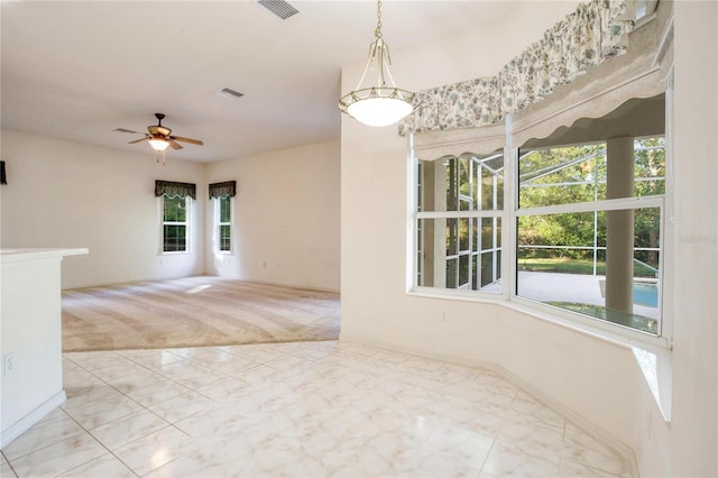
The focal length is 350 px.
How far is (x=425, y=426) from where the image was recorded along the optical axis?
83.3 inches

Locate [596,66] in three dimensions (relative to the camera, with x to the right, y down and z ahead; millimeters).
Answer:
(1319, -957, 1962)

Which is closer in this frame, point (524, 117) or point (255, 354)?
point (524, 117)

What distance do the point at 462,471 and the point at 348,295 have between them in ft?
7.04

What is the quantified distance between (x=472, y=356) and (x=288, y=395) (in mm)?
1578

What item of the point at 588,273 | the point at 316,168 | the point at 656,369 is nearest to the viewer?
the point at 656,369

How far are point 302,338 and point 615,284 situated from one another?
2.90 metres

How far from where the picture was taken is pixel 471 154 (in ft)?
10.3

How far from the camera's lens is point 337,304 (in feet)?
18.4

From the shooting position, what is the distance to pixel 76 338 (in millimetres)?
3785

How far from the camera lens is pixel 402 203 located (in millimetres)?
3342

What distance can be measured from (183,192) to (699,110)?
902cm

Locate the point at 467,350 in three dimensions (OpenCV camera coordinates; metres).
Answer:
(0.94, 0.97, 3.07)

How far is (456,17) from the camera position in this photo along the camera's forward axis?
2846mm

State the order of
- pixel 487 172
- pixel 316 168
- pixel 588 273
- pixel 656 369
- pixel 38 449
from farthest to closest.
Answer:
pixel 316 168 → pixel 487 172 → pixel 588 273 → pixel 38 449 → pixel 656 369

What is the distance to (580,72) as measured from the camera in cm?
198

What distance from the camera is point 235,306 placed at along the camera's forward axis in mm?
5344

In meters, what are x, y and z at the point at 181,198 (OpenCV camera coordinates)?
(-4.28, -0.99, 8.49)

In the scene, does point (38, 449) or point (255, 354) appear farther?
point (255, 354)

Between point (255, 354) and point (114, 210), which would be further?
point (114, 210)

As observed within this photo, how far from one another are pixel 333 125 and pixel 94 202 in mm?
5079

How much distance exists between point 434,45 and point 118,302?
5.77 m

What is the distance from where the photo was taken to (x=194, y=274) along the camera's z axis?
347 inches
